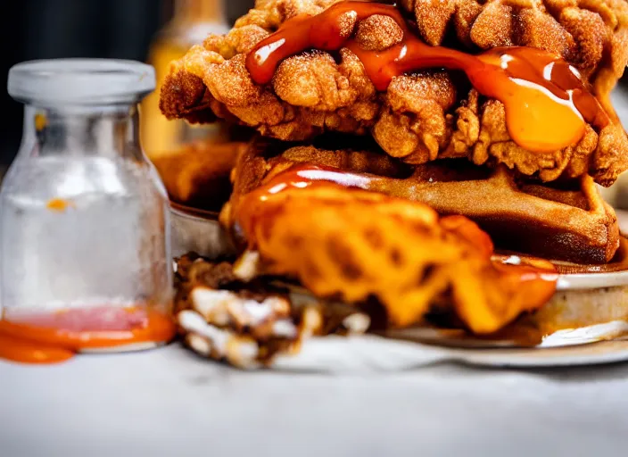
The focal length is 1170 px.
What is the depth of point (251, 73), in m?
0.350
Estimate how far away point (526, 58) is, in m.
0.348
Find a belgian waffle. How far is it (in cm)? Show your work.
Pixel: (467, 196)
Opposite edges: (245, 151), (617, 231)
Apparent span = sqrt((617 - 245)^2 + (231 - 151)^2) = 381 px
True span: about 11.7 cm
Depth = focal length * true span / apparent span = 1170 * 11.7 / 381 = 35.9 cm
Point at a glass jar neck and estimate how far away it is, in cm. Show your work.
Pixel: (82, 131)
Opposite edges: (23, 130), (138, 132)
Apparent span = sqrt((138 - 23)^2 + (132 - 130)^2) = 115 px
True span: about 3.3 cm
Depth = focal length * true span / apparent span = 1170 * 3.3 / 115 = 33.6 cm
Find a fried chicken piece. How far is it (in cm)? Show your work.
Pixel: (386, 254)
Opposite edges: (228, 209), (547, 300)
Apparent span = sqrt((547 - 228)^2 + (300 - 209)^2) = 332 px
True span: about 9.2 cm
Depth = focal length * true span / apparent span = 1170 * 9.2 / 332 = 32.4 cm
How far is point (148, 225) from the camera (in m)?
0.348
